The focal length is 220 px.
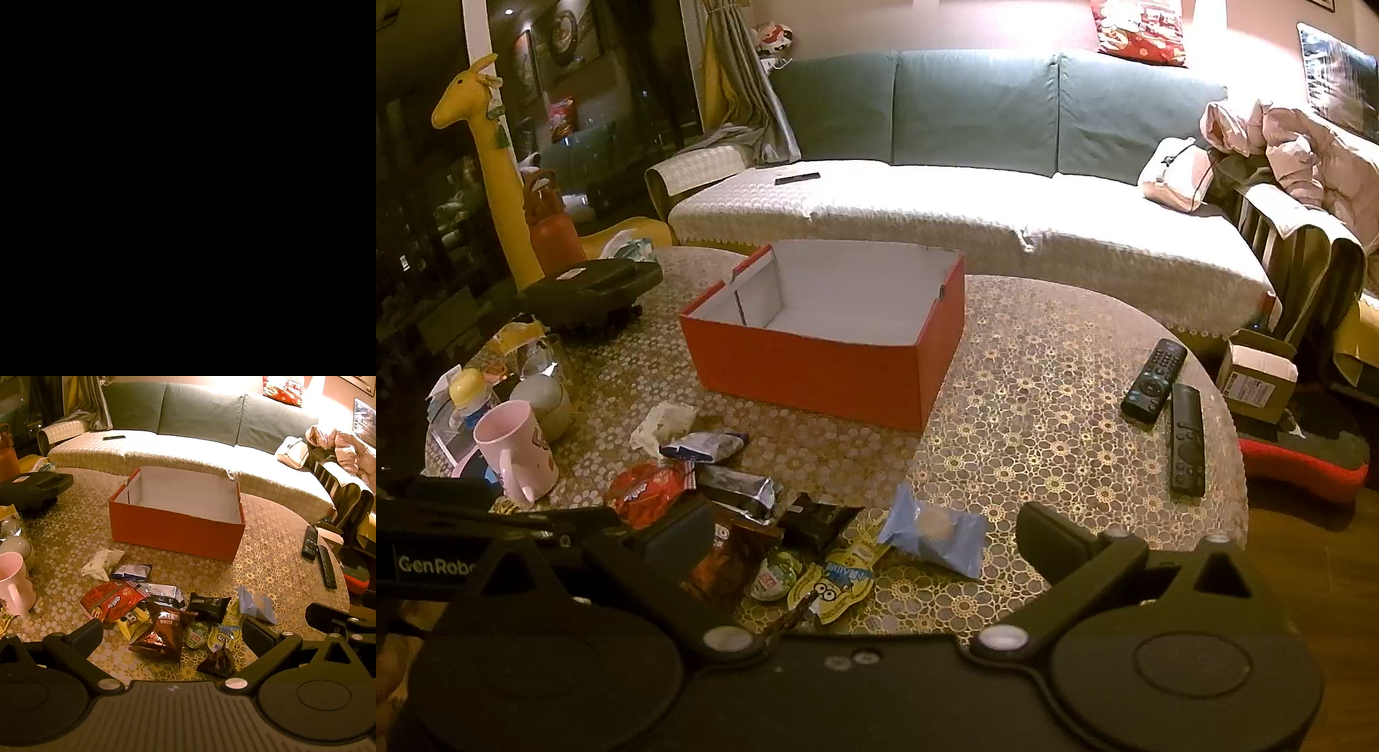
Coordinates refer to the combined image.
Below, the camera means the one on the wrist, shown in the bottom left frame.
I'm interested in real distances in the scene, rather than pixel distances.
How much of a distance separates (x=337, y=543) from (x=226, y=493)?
0.860 metres

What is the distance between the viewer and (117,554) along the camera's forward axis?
15.94 inches

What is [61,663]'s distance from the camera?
0.066 metres

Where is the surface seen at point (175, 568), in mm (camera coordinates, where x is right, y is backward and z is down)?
(-26, -453, 9)

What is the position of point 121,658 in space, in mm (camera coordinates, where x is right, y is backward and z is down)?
(-103, -306, 148)

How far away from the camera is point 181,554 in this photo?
48.3 cm

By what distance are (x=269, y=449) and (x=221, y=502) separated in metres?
1.238

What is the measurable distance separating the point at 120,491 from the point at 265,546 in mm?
385

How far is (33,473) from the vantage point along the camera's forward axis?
1.683 feet

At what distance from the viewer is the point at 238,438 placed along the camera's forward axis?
1.459 meters

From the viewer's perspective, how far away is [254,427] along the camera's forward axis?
54.09 inches

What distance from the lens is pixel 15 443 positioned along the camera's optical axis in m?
1.220

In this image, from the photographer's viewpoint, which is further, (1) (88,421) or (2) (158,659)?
(1) (88,421)

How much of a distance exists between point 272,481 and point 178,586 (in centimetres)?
95.5

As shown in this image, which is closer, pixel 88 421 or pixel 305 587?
pixel 305 587

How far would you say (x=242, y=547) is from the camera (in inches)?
20.74

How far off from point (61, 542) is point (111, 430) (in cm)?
152.3

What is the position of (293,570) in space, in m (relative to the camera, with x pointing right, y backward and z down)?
(0.264, -0.494, 0.016)

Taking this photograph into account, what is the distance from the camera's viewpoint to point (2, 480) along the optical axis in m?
0.514

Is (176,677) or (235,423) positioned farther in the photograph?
(235,423)

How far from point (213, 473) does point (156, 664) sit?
1063 mm

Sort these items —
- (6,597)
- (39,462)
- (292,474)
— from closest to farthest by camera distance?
(6,597) → (39,462) → (292,474)

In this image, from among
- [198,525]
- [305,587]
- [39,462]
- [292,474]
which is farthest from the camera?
[292,474]
